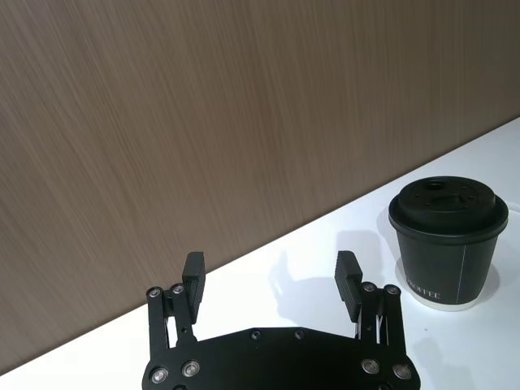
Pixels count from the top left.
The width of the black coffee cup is 8.7 cm.
